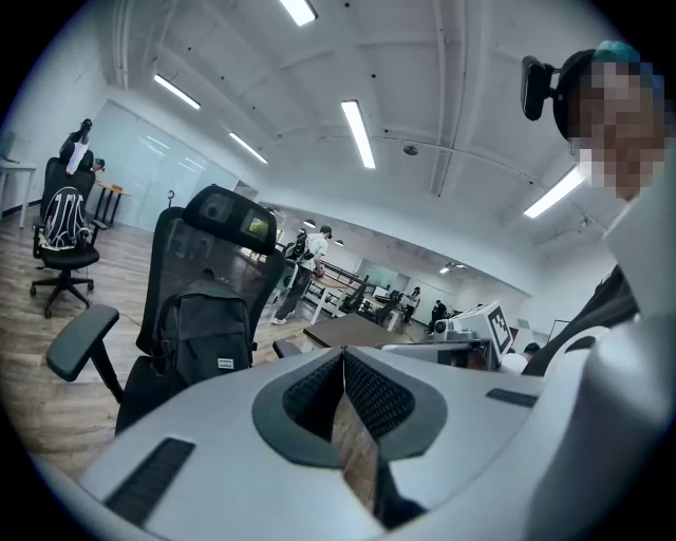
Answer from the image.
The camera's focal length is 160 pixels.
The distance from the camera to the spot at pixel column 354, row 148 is 115.9 inches.
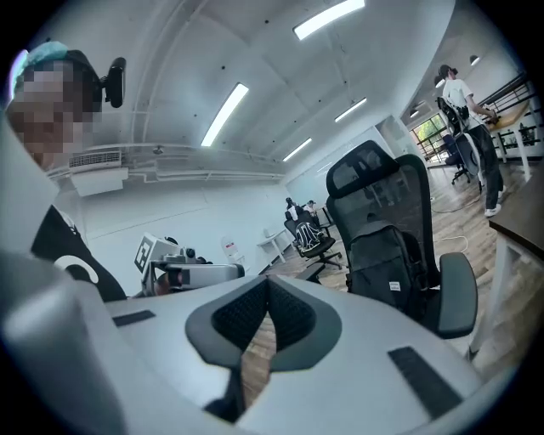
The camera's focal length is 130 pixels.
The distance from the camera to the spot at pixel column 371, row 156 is 17.0 inches.
